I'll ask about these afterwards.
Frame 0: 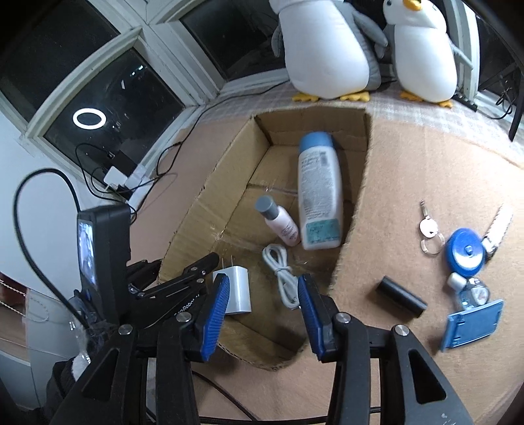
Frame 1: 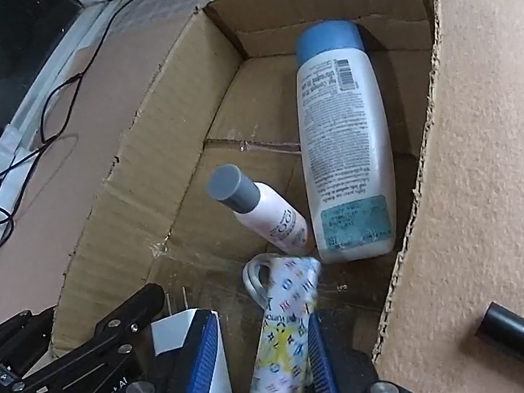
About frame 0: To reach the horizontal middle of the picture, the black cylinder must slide left.
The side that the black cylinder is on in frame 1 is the right.
